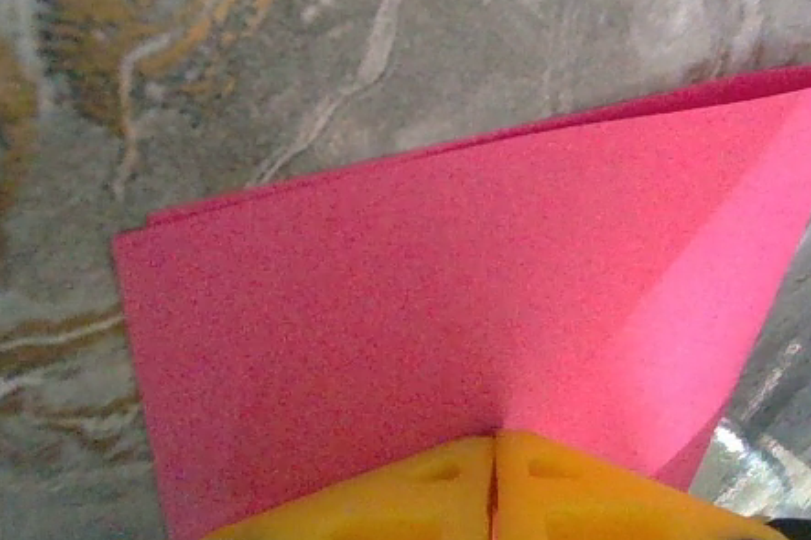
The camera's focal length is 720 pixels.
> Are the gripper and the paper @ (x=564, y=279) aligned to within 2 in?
yes
